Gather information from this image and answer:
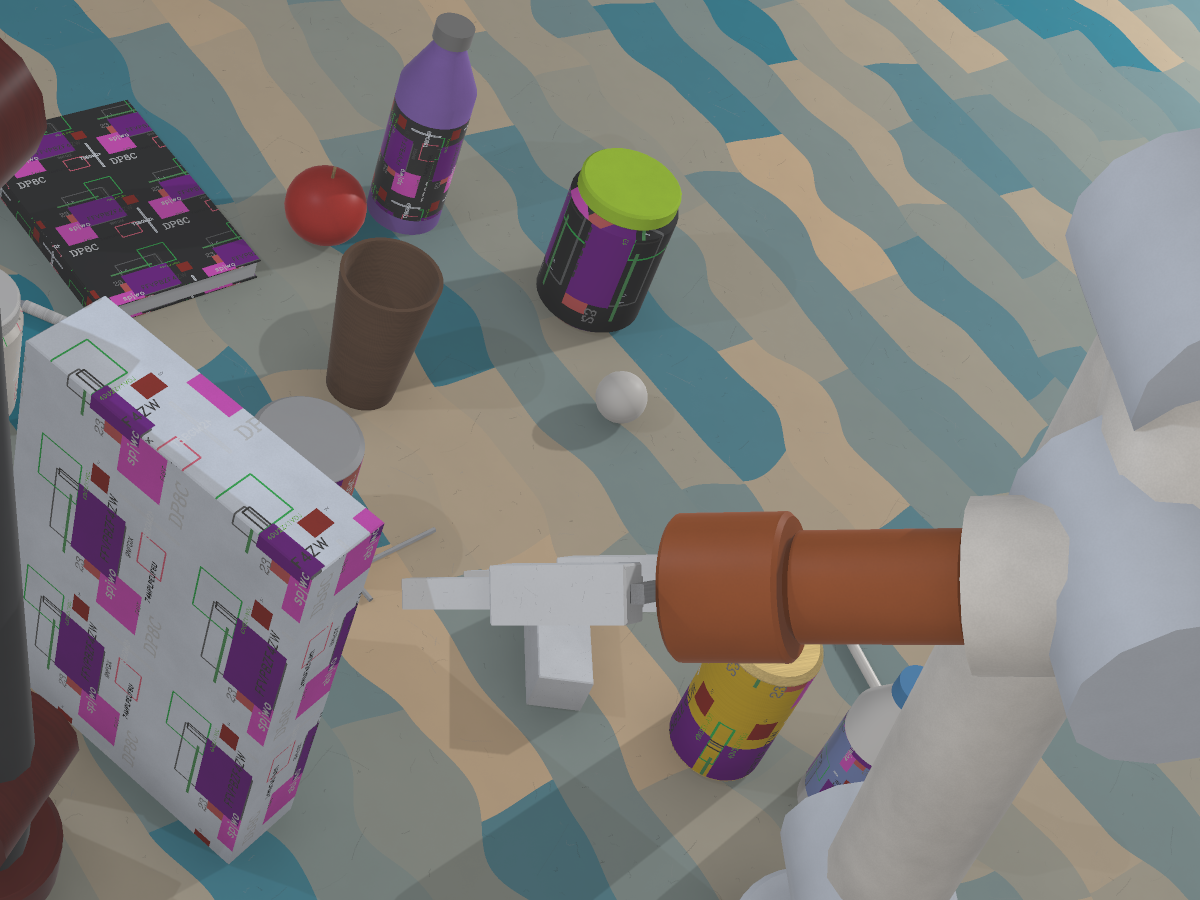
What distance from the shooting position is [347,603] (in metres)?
0.975

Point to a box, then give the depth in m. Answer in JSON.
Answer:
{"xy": [179, 574], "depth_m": 0.976}

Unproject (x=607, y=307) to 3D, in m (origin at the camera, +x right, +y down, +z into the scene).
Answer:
(0.006, -0.111, 1.470)

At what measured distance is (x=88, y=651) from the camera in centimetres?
107.7

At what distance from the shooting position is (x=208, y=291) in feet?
4.606

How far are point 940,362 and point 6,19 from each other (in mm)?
826

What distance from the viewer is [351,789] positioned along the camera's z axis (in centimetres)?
116.4

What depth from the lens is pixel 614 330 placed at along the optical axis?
4.906 feet

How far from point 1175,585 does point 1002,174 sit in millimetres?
1193

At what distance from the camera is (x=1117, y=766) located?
135.7 centimetres

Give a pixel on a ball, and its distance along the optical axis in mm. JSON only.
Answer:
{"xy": [621, 397], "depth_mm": 1410}

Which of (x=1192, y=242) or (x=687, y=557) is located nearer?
(x=1192, y=242)

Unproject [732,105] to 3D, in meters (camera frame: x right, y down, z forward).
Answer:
(0.124, -0.322, 1.755)

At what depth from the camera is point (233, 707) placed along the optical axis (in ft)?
3.318

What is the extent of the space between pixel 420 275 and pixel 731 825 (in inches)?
17.36

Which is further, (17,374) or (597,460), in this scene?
(597,460)

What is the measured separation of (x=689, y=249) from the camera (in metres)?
1.600

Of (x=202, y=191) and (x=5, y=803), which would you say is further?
(x=202, y=191)

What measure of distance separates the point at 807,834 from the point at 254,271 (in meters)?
0.623
